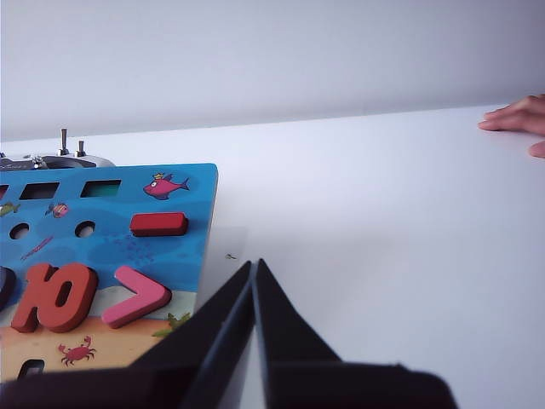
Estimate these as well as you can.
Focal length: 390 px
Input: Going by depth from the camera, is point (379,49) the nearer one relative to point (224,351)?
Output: Nope.
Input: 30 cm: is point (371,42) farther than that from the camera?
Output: Yep.
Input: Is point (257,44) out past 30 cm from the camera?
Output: Yep.
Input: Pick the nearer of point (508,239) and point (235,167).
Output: Point (508,239).
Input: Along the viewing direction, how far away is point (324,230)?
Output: 33.8 cm.
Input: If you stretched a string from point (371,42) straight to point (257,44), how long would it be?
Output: 14.4 cm.
